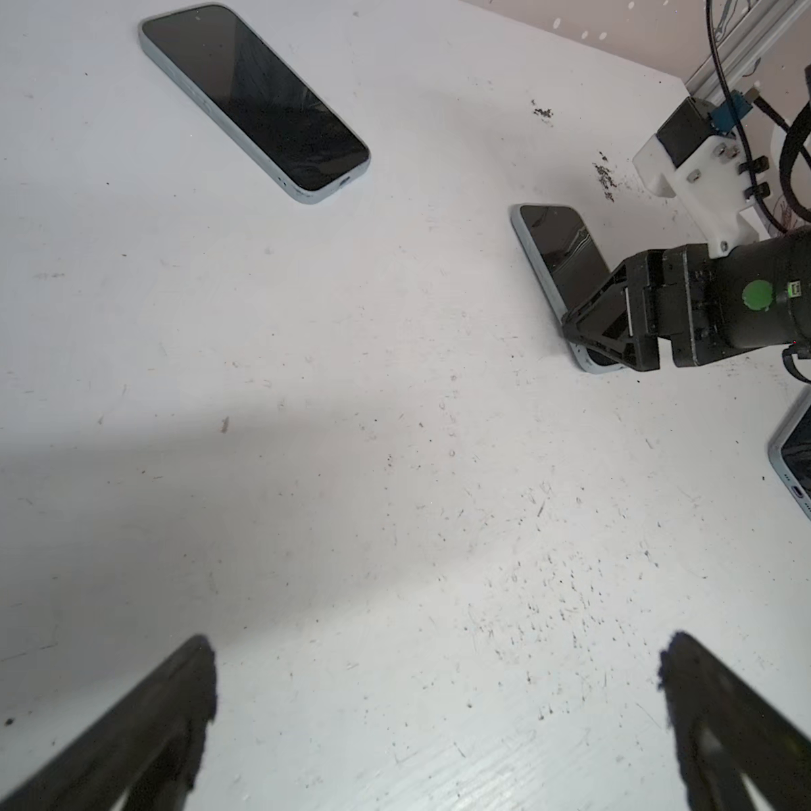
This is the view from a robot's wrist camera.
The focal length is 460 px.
<question>If this photo were printed on thin paper, held up to a light and viewed from the back, on which side would the black phone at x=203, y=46 be: right or left?</question>
<answer>right</answer>
<question>If this photo were flipped horizontally, would the black phone appear on the left or right side of the gripper?</question>
<answer>right</answer>
